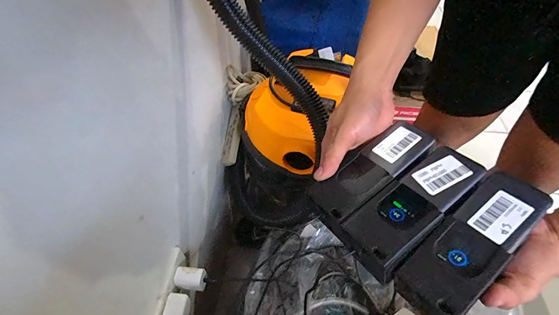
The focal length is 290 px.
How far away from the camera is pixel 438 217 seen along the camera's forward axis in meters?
0.277

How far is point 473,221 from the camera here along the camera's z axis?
276 millimetres

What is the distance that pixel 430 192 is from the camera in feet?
0.981

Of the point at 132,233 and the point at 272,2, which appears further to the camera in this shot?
the point at 272,2

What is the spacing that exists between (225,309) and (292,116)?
1.882ft

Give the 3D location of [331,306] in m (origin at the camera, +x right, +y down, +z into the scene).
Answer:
(0.081, 0.231, 0.452)

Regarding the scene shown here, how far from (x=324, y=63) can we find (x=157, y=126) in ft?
1.050

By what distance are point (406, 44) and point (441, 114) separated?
280mm

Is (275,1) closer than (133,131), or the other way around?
(133,131)

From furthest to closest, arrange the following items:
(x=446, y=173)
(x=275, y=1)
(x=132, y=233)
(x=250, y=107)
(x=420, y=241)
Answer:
(x=275, y=1) > (x=250, y=107) > (x=132, y=233) > (x=446, y=173) > (x=420, y=241)

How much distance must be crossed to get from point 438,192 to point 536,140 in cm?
32.5

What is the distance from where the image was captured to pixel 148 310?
40.9 centimetres

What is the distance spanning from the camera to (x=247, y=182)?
717 millimetres

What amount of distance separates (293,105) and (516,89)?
388 mm

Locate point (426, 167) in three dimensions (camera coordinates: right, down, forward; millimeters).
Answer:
(160, 11, 316)

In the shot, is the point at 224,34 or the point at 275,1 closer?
the point at 224,34

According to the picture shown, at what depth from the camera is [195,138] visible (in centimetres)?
53.9

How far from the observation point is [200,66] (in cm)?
53.8

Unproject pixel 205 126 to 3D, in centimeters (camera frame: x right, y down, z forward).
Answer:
(-14.9, -6.3, 58.7)

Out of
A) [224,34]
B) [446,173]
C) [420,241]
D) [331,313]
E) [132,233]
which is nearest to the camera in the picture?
[420,241]

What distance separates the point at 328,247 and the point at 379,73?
28.7 centimetres

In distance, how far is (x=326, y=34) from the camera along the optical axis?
34.56 inches

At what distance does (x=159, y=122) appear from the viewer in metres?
0.394
